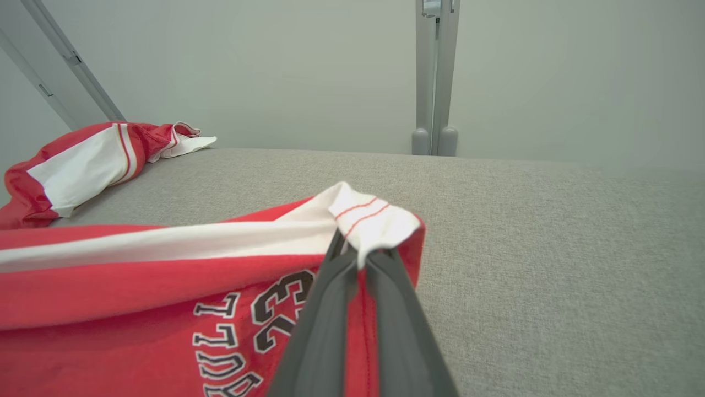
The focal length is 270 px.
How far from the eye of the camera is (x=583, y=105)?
0.52m

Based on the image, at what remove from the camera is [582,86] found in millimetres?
499

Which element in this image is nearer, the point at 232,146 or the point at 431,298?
the point at 431,298

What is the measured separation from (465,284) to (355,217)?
156 millimetres

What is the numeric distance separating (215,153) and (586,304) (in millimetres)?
509

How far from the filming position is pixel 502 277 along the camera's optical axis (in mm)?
210

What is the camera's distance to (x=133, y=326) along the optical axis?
141mm

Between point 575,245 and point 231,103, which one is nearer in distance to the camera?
point 575,245

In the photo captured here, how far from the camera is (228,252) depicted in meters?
0.12

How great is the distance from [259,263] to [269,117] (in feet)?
2.30

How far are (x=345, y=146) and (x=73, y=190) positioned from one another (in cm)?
54.4

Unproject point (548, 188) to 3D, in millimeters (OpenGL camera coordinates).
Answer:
(207, 11, -284)

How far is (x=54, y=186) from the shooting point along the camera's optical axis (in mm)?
336

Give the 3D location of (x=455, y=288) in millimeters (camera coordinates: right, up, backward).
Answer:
(79, -69, -209)

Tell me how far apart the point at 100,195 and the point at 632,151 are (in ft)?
3.22

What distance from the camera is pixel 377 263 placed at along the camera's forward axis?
77mm

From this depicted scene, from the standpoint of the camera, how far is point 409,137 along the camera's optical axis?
0.67 m

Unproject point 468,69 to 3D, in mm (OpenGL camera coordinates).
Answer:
(232, 257, -538)

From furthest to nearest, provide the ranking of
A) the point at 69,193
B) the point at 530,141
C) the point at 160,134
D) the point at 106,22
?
the point at 106,22
the point at 530,141
the point at 160,134
the point at 69,193

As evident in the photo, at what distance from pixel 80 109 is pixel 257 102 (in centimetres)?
60.0

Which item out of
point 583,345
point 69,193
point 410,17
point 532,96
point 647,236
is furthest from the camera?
point 532,96

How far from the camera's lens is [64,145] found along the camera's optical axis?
406 mm

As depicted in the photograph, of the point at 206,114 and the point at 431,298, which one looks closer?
the point at 431,298
